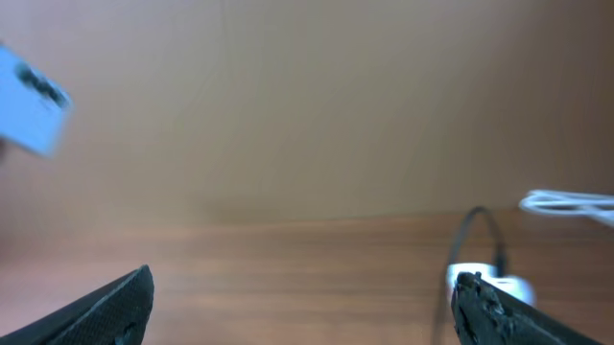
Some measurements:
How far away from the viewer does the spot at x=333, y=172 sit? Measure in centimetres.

63.1 cm.

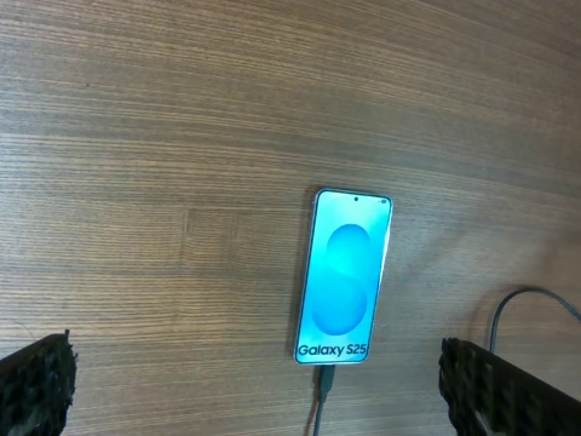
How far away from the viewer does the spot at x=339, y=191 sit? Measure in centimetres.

31.7 cm.

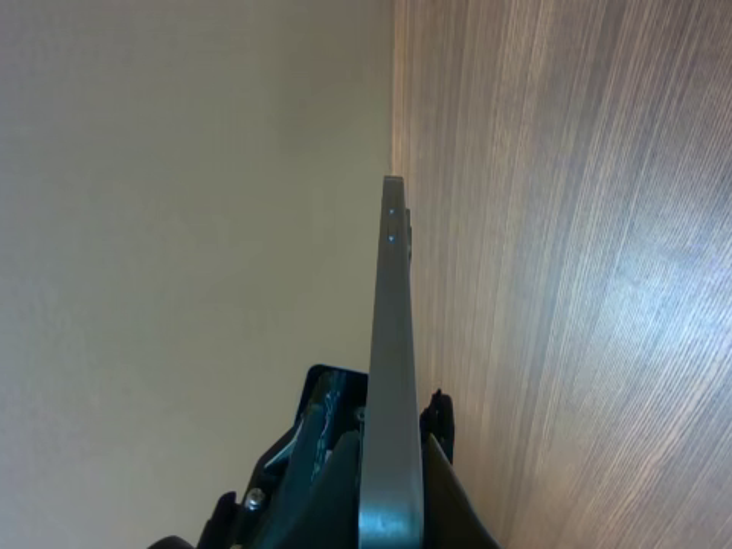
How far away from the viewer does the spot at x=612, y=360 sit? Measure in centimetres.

42.9 cm.

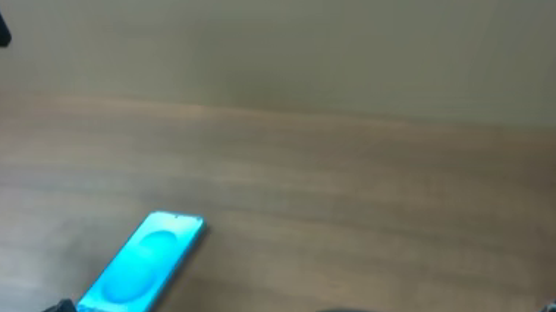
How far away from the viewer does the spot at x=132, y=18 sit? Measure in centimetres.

71.4 cm.

